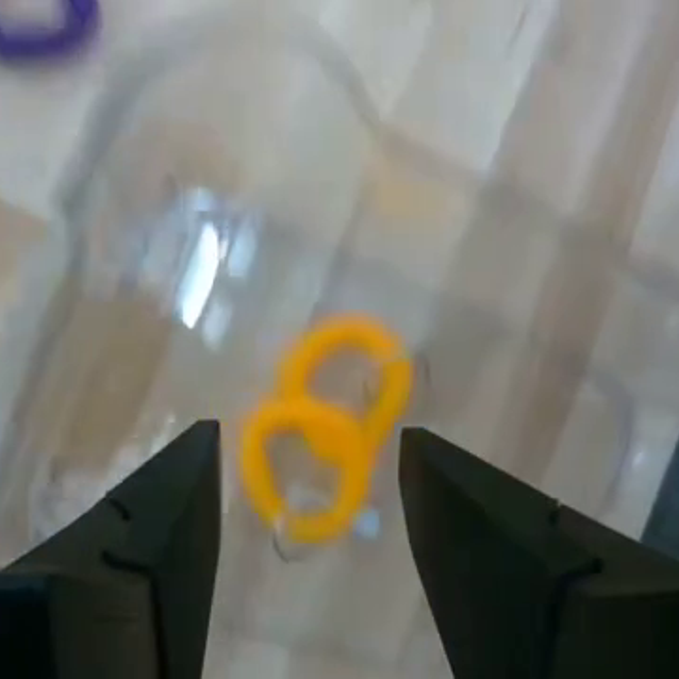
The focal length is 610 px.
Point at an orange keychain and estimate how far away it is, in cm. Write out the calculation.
Location: (344, 434)
Edge pixels: (278, 524), (366, 318)
Span in the image = √((366 - 278)² + (524 - 318)²) = 224 px
Actual span ≈ 8.8 cm
Distance from the camera = focal length · actual span / span in the image = 610 · 8.8 / 224 = 24.0 cm
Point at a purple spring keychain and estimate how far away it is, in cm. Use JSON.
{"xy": [21, 46], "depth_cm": 20.3}
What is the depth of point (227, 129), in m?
0.225
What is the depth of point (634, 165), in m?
0.276
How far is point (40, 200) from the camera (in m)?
0.208
